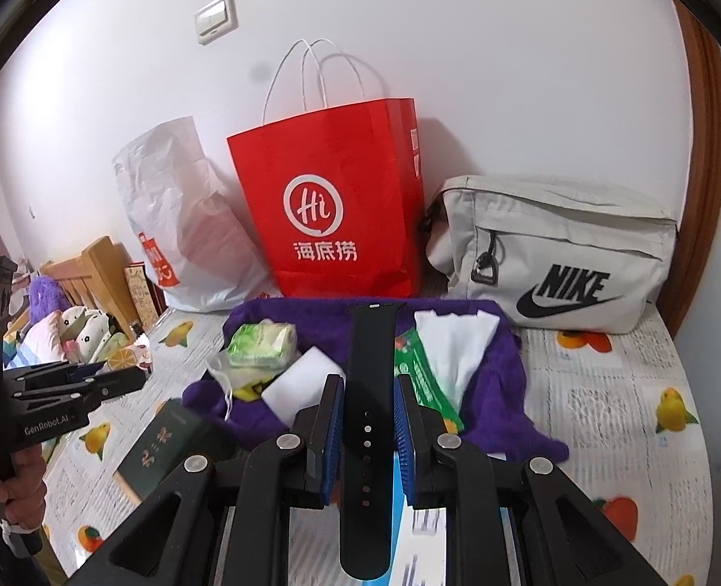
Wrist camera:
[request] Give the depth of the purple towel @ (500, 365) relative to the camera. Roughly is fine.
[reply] around 27 centimeters
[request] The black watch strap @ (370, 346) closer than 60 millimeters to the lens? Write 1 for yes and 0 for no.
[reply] 0
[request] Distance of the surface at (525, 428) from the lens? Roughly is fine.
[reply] around 21 centimeters
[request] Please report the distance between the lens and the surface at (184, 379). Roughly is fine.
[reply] around 38 centimeters
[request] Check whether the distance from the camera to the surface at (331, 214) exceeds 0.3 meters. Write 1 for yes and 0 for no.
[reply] 1
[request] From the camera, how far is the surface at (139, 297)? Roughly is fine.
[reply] around 80 centimeters
